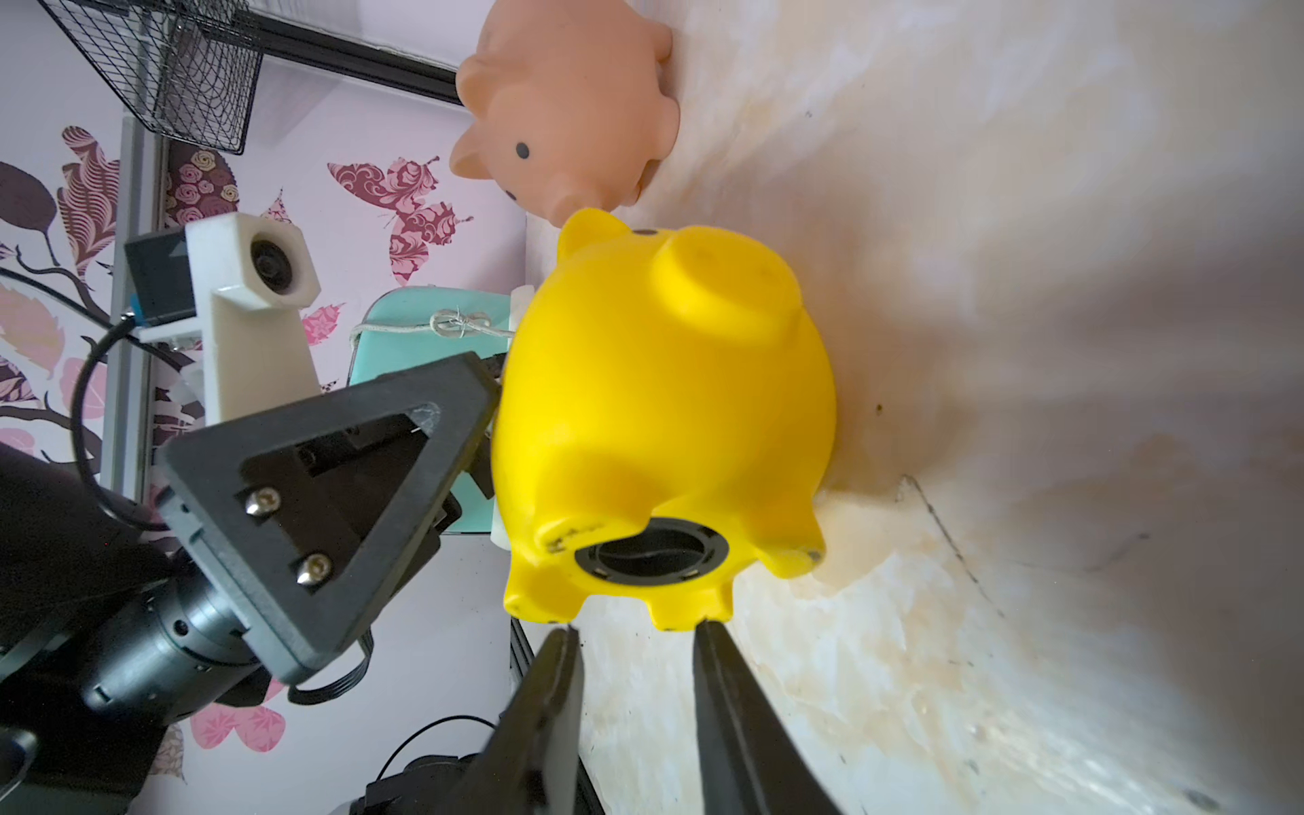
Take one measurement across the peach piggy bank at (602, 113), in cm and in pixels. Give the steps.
Real size: about 10.7 cm
Edges: (472, 113), (678, 113)
Size in the image = 678 - 472 = 206 px
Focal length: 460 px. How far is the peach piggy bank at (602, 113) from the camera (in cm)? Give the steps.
Depth = focal length * real size / size in the image = 460 * 10.7 / 206 = 23.9 cm
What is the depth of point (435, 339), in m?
0.482
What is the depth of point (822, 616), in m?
0.151
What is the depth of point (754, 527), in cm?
11.2
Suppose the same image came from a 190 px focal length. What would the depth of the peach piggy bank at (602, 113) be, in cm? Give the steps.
Depth = focal length * real size / size in the image = 190 * 10.7 / 206 = 9.9 cm
